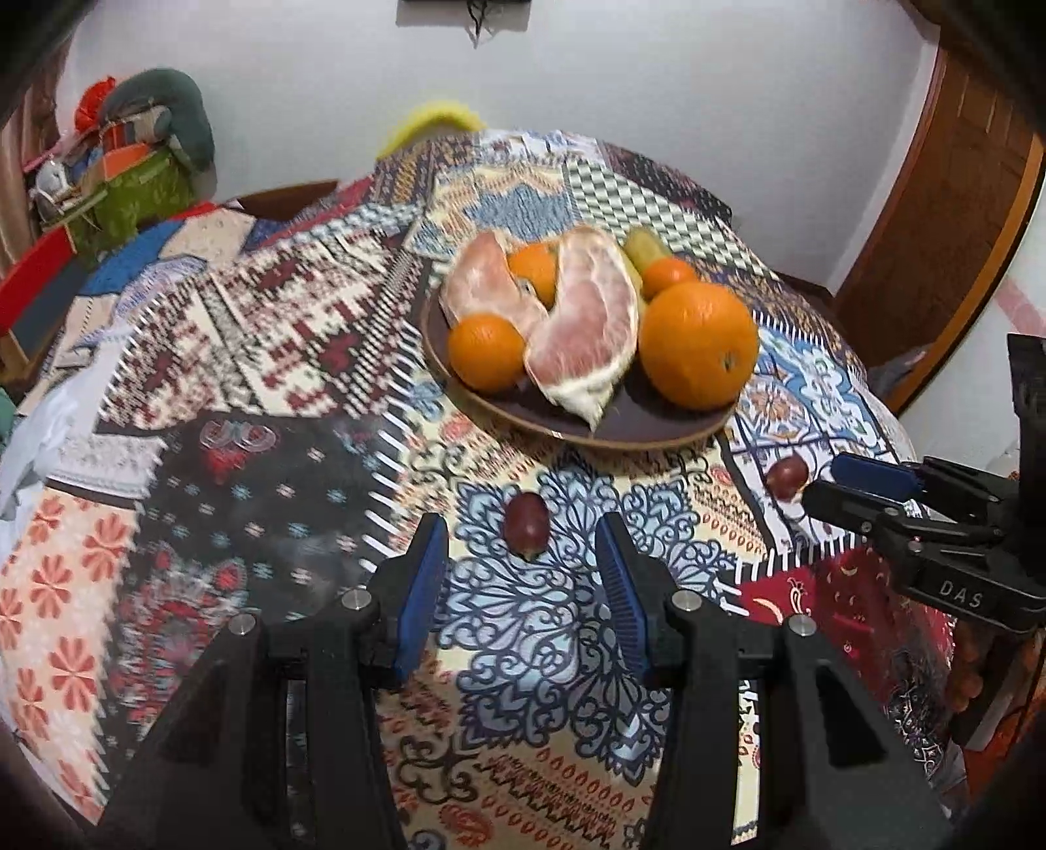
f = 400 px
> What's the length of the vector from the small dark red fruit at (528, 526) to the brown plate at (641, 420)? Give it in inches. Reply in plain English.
Straight-line distance, the small dark red fruit at (528, 526) to the brown plate at (641, 420): 3.3in.
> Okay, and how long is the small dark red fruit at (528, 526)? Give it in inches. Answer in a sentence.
The length of the small dark red fruit at (528, 526) is about 1.0in.
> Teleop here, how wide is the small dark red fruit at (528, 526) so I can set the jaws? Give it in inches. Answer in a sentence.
The real-world width of the small dark red fruit at (528, 526) is close to 0.7in.
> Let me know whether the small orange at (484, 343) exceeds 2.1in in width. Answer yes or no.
no
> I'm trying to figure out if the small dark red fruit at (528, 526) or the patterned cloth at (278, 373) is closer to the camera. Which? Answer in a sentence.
Of the small dark red fruit at (528, 526) and the patterned cloth at (278, 373), nearest the camera position is the small dark red fruit.
